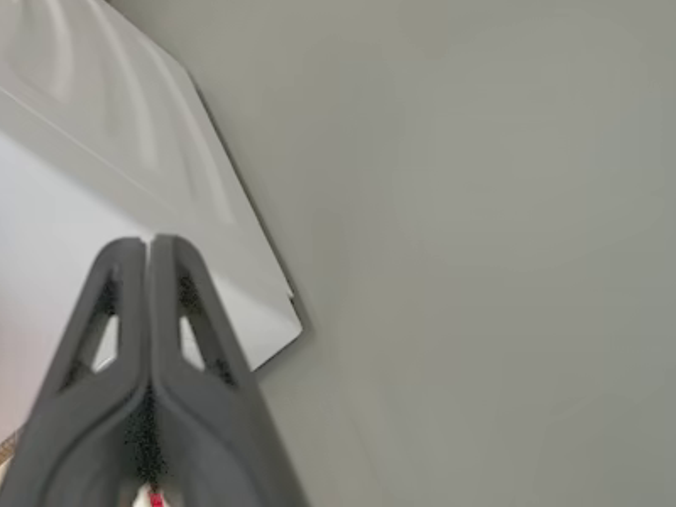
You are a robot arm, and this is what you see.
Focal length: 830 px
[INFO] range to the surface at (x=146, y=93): 81.7cm
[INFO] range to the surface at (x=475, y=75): 76.7cm
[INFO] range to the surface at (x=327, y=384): 70.0cm
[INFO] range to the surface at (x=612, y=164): 65.1cm
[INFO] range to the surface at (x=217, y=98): 99.7cm
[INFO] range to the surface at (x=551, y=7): 75.5cm
